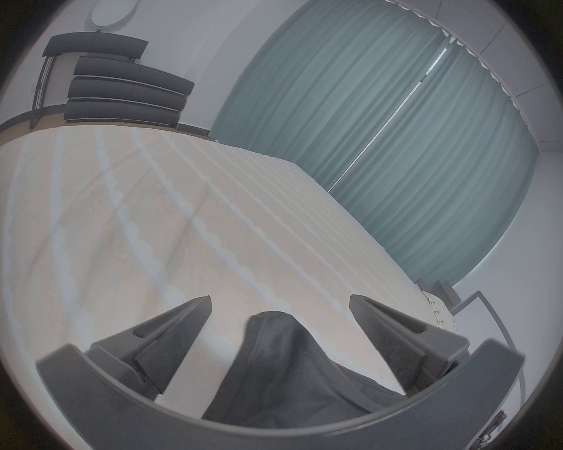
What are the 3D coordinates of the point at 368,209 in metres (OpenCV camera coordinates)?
(0.769, -0.135, 1.225)

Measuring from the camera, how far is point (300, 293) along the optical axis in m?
0.199

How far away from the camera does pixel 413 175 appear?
3.249 ft

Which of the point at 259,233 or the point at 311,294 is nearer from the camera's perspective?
the point at 311,294

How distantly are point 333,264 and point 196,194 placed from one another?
296mm

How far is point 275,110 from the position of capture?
4.357 ft

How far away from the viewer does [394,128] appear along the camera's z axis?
0.955 metres

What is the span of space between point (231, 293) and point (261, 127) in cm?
172.2

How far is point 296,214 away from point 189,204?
0.260 m

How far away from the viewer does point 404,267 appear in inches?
47.63

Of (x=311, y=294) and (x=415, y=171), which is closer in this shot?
(x=311, y=294)

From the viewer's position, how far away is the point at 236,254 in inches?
7.19

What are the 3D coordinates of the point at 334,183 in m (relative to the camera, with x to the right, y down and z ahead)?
(0.478, -0.374, 1.298)

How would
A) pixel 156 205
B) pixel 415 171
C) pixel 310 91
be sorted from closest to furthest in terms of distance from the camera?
pixel 156 205, pixel 415 171, pixel 310 91

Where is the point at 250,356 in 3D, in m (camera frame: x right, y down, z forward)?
(-0.025, 0.108, 0.100)

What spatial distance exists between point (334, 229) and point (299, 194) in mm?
174

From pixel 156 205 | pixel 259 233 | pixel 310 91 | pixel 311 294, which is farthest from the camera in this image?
pixel 310 91

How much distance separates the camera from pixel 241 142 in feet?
5.269

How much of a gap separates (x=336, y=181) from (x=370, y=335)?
1.375m

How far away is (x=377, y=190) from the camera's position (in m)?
1.153

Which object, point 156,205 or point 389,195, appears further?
point 389,195

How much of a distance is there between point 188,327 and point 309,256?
24.1cm

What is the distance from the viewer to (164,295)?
0.327 ft
